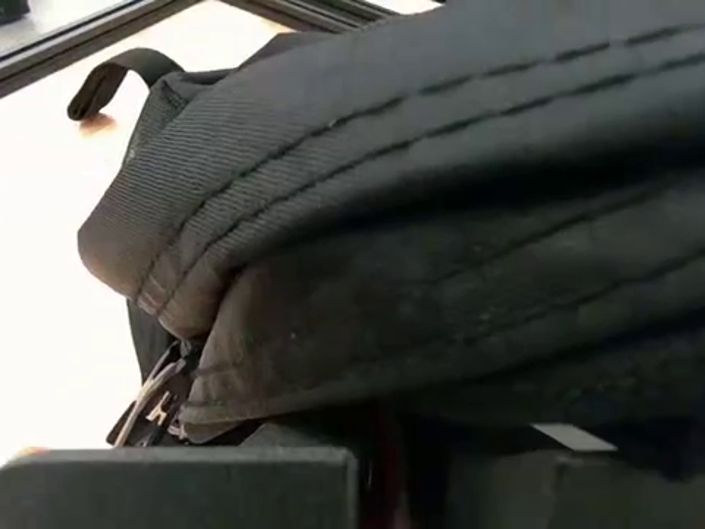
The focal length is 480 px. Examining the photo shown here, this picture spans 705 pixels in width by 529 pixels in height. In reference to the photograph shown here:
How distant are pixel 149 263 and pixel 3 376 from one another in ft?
0.653

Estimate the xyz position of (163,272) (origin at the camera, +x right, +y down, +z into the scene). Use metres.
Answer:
(-0.029, 0.001, 0.071)

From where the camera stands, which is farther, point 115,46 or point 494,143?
point 115,46

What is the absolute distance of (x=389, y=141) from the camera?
0.056 metres

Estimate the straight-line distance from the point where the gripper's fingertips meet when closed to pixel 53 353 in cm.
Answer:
19.1

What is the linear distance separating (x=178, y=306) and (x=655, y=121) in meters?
0.066

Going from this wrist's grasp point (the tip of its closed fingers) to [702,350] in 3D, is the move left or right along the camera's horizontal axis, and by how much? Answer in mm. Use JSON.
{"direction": "right", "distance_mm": 31}

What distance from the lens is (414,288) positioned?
0.057 m

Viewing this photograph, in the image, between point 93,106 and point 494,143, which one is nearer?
point 494,143

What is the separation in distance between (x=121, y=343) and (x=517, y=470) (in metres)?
0.232

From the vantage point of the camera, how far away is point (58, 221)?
27.3 cm

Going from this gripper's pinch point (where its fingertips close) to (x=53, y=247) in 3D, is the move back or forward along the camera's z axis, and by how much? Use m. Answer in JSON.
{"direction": "forward", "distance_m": 0.151}

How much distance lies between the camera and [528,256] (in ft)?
0.176

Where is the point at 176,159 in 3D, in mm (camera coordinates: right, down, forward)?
(-25, -15, 65)

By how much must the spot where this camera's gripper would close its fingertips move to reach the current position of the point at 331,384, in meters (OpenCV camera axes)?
(-0.008, -0.004, -0.048)

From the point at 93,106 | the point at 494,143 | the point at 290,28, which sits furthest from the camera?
the point at 290,28

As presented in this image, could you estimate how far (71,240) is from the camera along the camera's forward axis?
26.6 cm

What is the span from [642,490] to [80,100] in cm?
39.0

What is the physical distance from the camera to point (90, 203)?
0.937ft

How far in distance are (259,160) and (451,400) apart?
0.038m

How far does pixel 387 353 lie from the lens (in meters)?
0.058

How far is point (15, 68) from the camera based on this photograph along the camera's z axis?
1.135 feet

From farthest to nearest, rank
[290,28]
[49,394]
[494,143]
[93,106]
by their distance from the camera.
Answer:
[290,28] > [93,106] > [49,394] > [494,143]

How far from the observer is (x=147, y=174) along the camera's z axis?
0.067 m

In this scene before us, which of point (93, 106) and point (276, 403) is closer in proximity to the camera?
point (276, 403)

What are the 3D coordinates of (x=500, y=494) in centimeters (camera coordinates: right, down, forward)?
(1.4, 2.2, 4.6)
